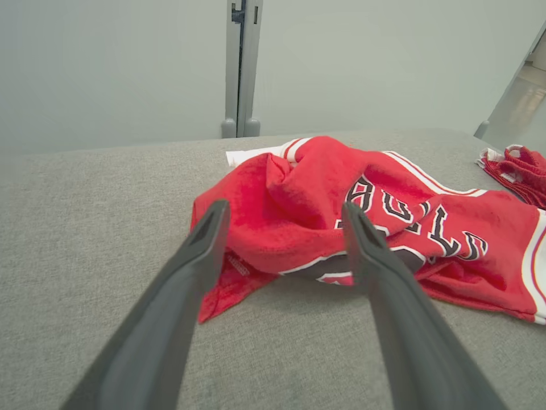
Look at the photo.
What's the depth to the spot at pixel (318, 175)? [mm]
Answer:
194mm
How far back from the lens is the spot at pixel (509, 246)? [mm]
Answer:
255mm
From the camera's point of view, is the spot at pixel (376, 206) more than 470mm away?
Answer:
no
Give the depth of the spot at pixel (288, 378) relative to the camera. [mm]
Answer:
172mm
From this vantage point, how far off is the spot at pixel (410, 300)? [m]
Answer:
0.066m
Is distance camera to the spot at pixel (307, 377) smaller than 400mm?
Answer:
yes
